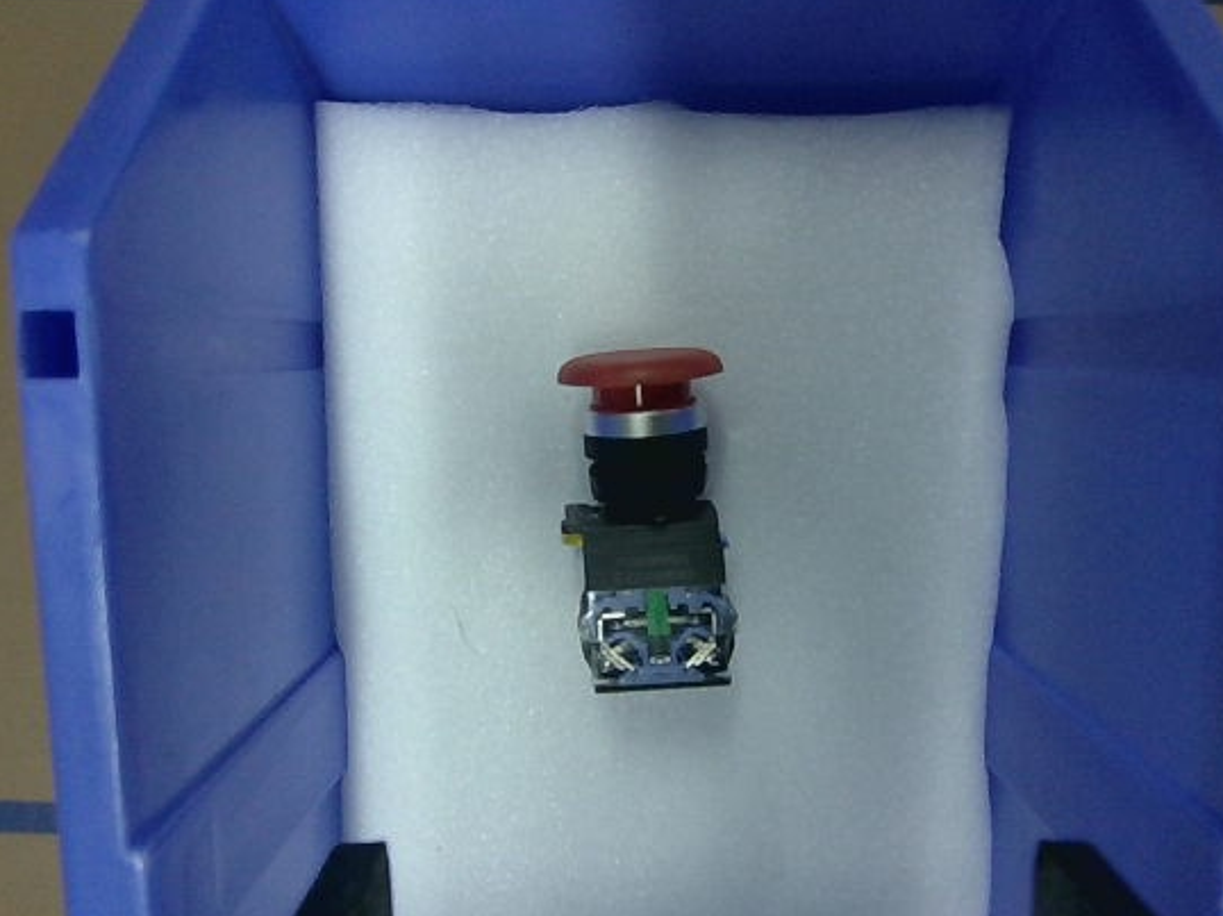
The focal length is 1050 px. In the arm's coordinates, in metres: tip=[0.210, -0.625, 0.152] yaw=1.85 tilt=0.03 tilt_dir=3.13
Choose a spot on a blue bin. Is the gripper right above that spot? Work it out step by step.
Blue bin: at (1183, 253)
Going straight down, the gripper lands at: (687, 670)
Offset right in the image ≈ 0.085 m
Offset up in the image ≈ 0.094 m
Image right, in the arm's axes = (cos(yaw), sin(yaw)) = (cos(1.85), sin(1.85)) = (-0.276, 0.961)
Image up, in the arm's axes = (-sin(yaw), cos(yaw)) = (-0.961, -0.276)
Move = offset right × image right + offset up × image up = 0.085 × (-0.276, 0.961) + 0.094 × (-0.961, -0.276) = (-0.114, 0.056) m
Target = tip + move = (0.210, -0.625) + (-0.114, 0.056) = (0.096, -0.569) m
Length of the move = √((-0.114)² + 0.056²) = 0.127 m
Lined up (within 0.02 m)? 0.127 ≥ 0.02, so no
